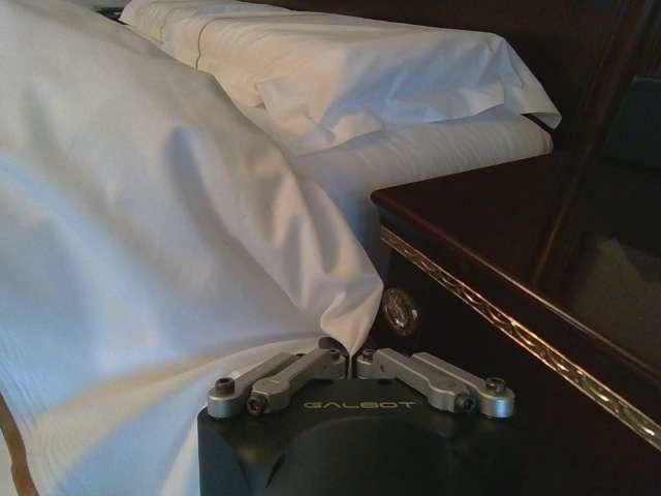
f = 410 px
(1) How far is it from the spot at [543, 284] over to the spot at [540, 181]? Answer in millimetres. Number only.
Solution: 168
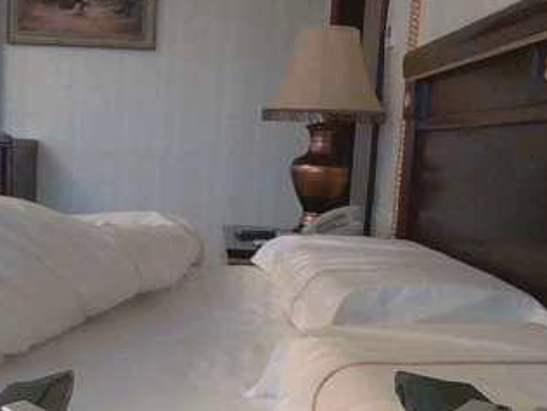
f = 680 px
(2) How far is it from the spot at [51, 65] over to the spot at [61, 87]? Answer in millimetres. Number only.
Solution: 131
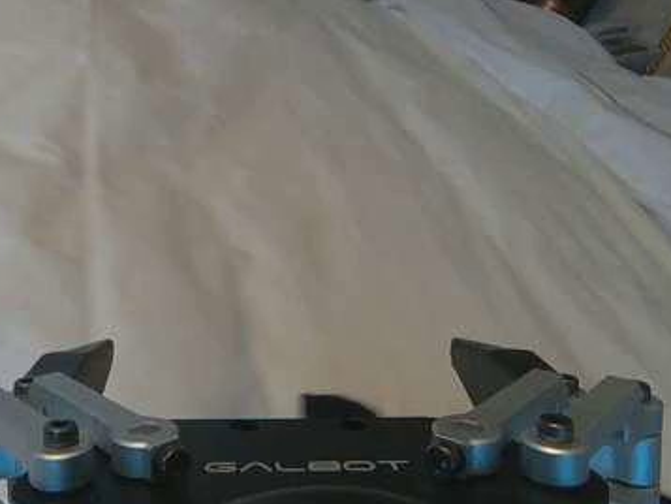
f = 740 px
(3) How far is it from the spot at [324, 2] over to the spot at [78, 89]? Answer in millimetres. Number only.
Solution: 774
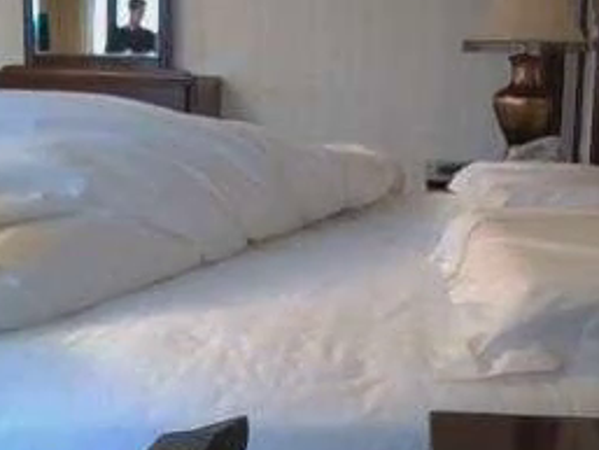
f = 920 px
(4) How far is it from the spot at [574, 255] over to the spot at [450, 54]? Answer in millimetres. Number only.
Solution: 3384
